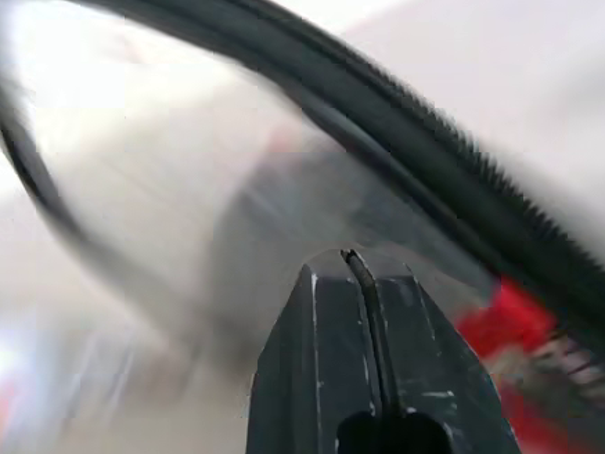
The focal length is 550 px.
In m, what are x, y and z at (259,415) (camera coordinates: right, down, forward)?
(-0.005, 0.023, 0.067)

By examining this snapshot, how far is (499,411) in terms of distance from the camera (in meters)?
0.065

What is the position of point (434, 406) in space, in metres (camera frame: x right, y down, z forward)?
(0.015, 0.020, 0.062)

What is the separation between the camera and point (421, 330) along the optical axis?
71 millimetres

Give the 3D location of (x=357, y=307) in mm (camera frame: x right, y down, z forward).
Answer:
(7, 11, 72)

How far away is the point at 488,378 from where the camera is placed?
70 mm

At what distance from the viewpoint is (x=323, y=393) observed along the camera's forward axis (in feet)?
0.201

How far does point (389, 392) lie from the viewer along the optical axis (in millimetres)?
62

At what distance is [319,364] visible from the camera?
64 mm

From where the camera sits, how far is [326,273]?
0.079 meters

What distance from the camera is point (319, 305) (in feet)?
0.235

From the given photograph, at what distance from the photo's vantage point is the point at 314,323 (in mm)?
69
